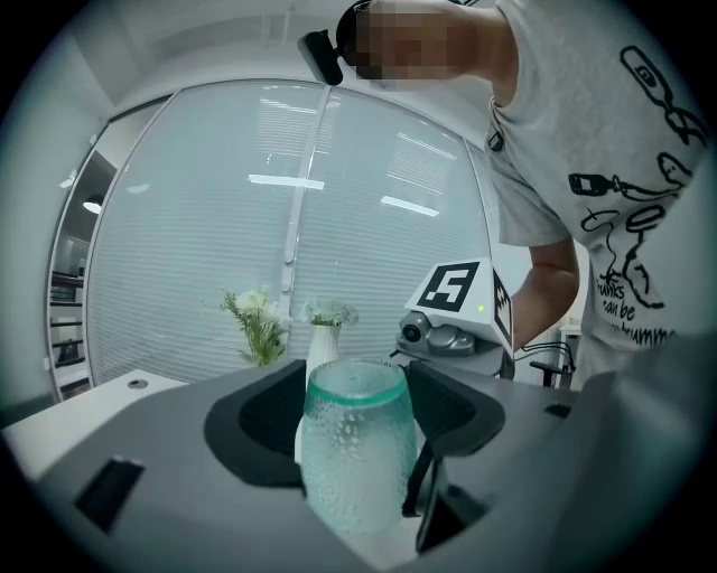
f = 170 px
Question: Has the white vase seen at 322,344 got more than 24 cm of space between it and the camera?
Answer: yes

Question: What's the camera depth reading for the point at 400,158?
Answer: 75.5 cm

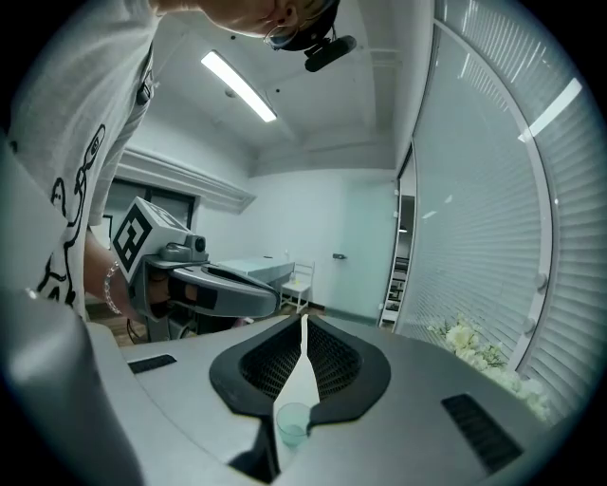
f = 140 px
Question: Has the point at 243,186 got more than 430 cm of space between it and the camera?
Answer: no

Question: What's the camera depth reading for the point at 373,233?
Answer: 194.0 cm

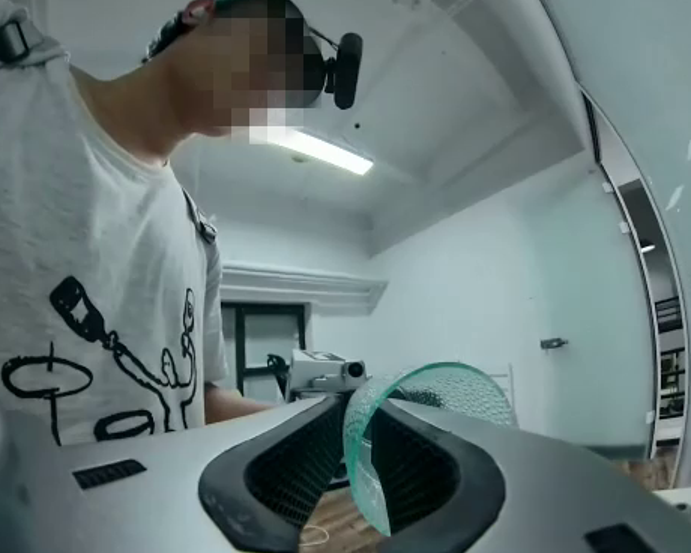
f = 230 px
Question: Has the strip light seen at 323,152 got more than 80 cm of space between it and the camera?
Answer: yes

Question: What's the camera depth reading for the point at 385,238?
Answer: 325.4 cm

